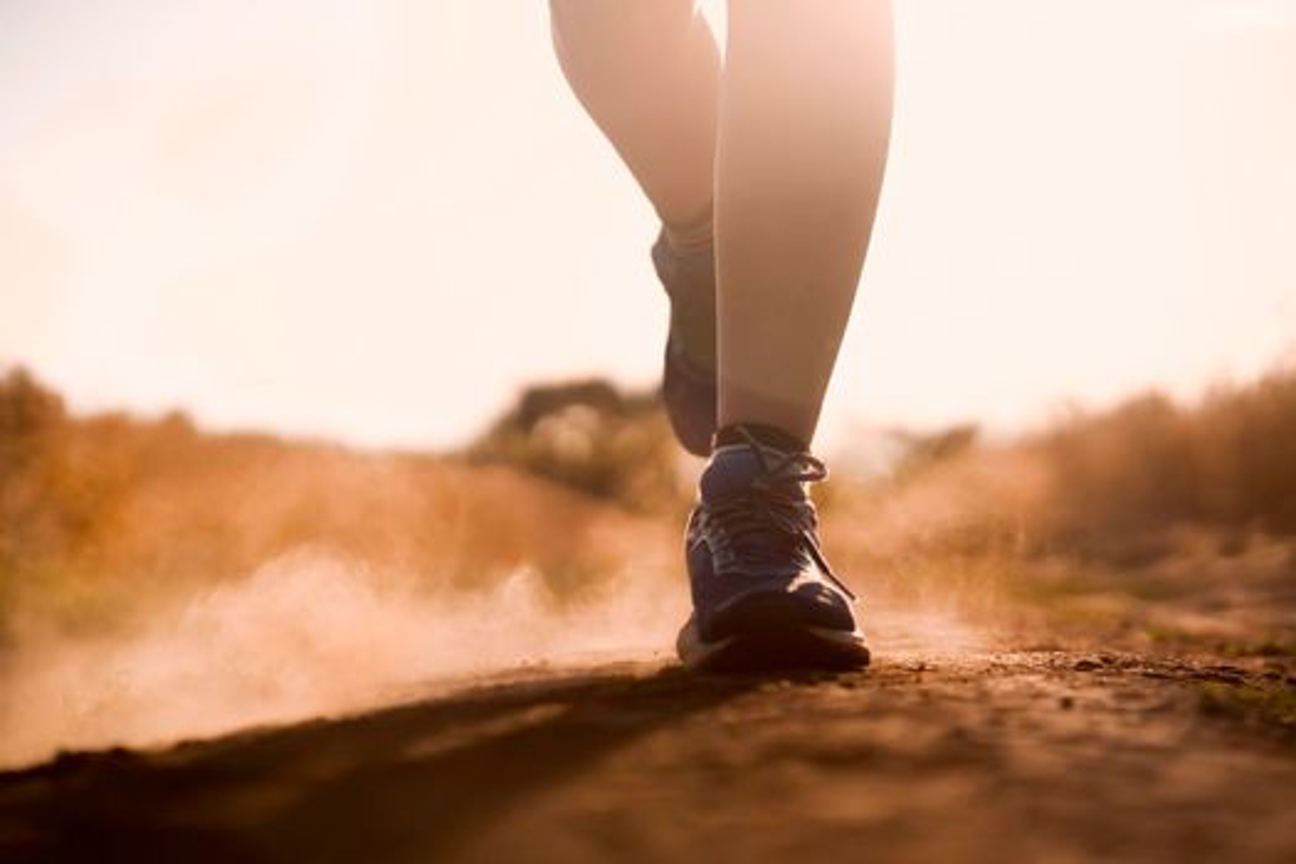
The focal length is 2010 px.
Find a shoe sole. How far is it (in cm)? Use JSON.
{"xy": [773, 650], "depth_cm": 108.1}
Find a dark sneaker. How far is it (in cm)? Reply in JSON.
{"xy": [764, 571], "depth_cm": 111.8}
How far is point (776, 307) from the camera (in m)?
1.146
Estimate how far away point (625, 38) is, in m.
1.316
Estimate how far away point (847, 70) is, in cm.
114.6
